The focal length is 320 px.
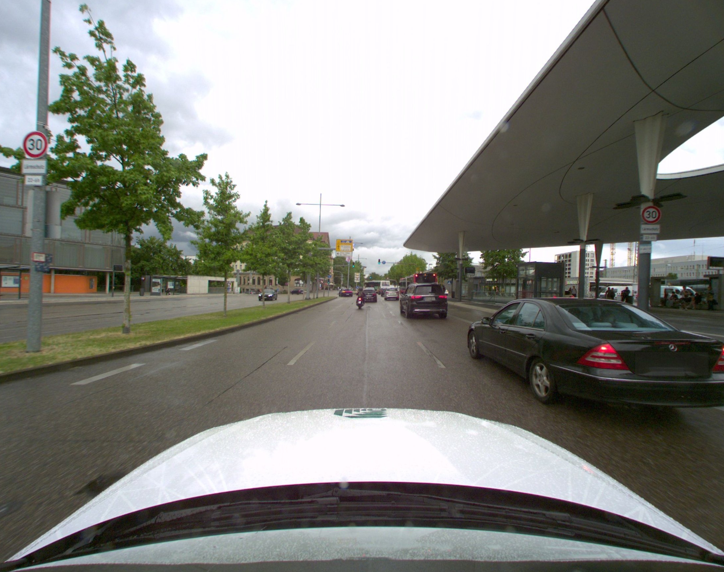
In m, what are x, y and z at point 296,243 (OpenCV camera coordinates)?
(-5.66, -3.67, 27.60)

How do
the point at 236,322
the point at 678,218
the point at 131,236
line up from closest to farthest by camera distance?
the point at 131,236
the point at 236,322
the point at 678,218

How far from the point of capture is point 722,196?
19044 mm

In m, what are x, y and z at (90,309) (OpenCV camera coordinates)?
(-19.05, 1.65, 22.11)

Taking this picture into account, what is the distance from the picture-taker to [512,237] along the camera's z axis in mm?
35290

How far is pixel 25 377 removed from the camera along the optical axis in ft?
17.9

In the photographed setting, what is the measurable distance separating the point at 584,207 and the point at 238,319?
67.0 ft

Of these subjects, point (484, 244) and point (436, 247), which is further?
point (436, 247)

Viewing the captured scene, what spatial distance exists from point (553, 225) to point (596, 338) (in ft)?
95.7

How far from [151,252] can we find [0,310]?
119ft

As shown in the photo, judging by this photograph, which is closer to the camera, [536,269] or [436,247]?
[536,269]

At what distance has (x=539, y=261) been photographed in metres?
21.8

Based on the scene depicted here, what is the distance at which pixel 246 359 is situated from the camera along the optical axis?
6.84 m

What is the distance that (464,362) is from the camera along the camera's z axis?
6.55 metres

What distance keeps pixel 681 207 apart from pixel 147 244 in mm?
66899

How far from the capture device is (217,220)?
599 inches

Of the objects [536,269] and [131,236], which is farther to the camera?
[536,269]

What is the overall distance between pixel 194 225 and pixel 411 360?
8138 millimetres

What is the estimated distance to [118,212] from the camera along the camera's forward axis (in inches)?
369

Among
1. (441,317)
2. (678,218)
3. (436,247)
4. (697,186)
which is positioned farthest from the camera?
(436,247)

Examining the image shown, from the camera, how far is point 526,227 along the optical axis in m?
29.9

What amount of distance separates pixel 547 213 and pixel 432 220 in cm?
934

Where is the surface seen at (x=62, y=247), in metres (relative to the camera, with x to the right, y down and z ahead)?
(-36.30, -4.57, 38.15)
